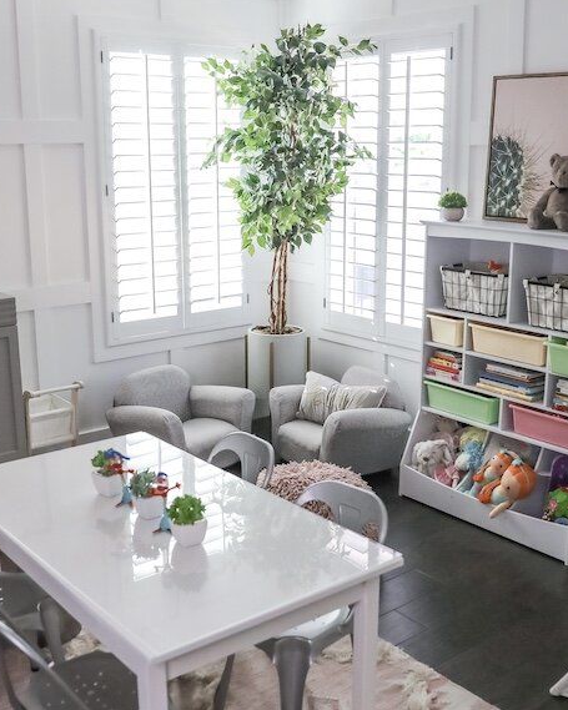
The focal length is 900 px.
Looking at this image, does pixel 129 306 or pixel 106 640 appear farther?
pixel 129 306

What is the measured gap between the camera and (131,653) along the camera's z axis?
2378 millimetres

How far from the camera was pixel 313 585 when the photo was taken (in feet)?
8.62

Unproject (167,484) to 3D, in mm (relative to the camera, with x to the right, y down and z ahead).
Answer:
(-431, 482, 3360)

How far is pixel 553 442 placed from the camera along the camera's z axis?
4.53m

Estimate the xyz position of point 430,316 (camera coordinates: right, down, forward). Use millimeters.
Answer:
(830, -220, 5090)

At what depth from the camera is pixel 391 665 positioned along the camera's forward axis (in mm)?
3573

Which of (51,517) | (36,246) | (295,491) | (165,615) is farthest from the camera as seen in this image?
(36,246)

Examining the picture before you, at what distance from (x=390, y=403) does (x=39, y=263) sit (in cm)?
228

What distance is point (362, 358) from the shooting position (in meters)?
6.07

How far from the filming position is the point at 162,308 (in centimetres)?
599

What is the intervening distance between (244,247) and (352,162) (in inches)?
35.4

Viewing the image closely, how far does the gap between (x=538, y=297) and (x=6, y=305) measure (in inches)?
109

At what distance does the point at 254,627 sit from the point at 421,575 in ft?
6.44

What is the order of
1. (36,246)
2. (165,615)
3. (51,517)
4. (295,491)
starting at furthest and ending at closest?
(36,246)
(295,491)
(51,517)
(165,615)

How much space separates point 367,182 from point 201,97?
122 centimetres

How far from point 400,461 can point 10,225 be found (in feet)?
8.87

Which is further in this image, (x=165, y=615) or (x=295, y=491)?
(x=295, y=491)

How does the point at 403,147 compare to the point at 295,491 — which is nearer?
the point at 295,491

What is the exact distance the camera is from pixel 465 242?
16.9 feet

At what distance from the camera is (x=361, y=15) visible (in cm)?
566

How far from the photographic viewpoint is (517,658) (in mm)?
3625

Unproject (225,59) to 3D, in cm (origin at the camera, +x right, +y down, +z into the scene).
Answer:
(-38, -194, 587)
